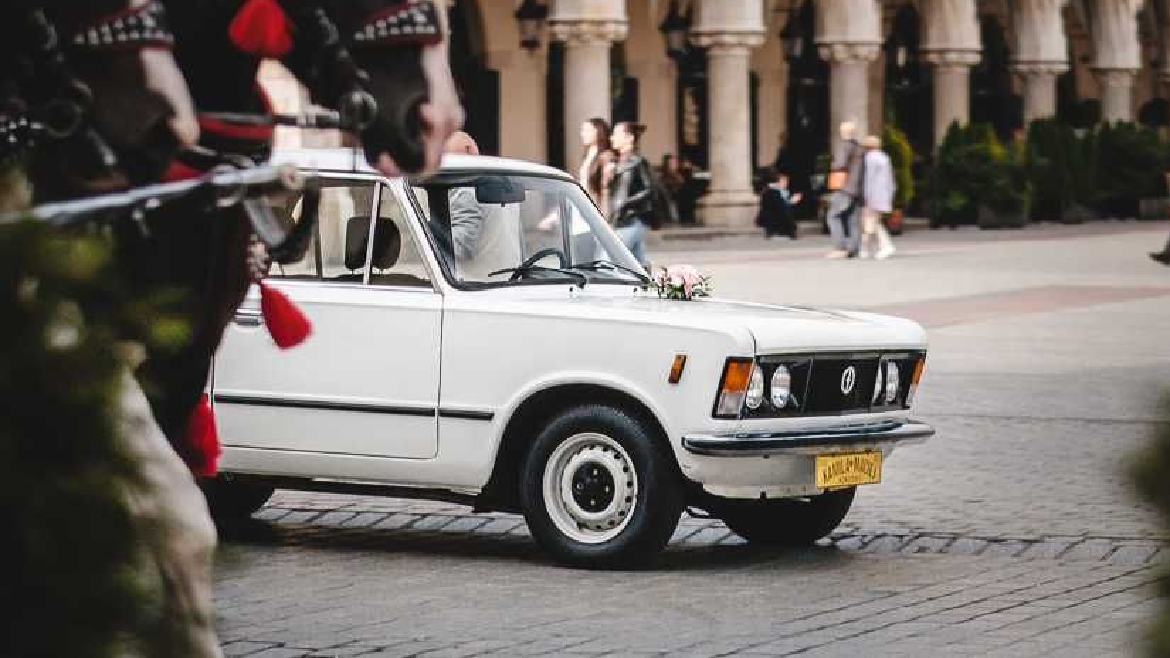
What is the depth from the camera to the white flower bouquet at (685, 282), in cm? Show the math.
Edge pixels: (650, 282), (712, 282)
Physical size parallel to the image plane ≈ 22.6 cm
Apparent size = 712 - 650 = 62 px
Focal length ≈ 2570 px
Depth = focal length × physical size / apparent size = 2570 × 22.6 / 62 = 936.8 cm
